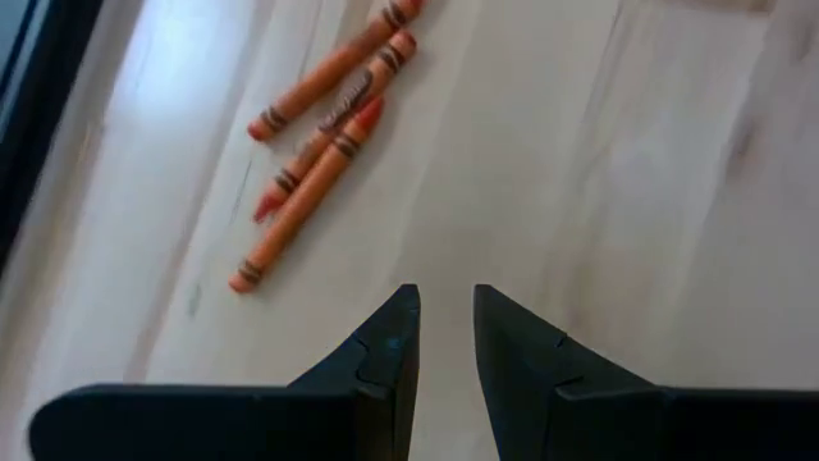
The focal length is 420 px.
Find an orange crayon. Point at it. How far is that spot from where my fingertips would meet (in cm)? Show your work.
Where the fingertips would meet: pixel (450, 306), depth ≈ 11.0 cm
Orange crayon: pixel (300, 206), depth ≈ 15.5 cm
Ahead = object depth − fingertip depth = 15.5 − 11.0 = 4.5 cm
Right of the fingertips ≈ -5.2 cm
Down from the fingertips ≈ -2.9 cm
Distance = √(ahead² + right² + down²) = √(4.5² + (-5.2)² + (-2.9)²) = 7.5 cm
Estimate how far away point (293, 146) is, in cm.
16.6
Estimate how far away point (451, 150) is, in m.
0.15
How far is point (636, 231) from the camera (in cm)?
13.1
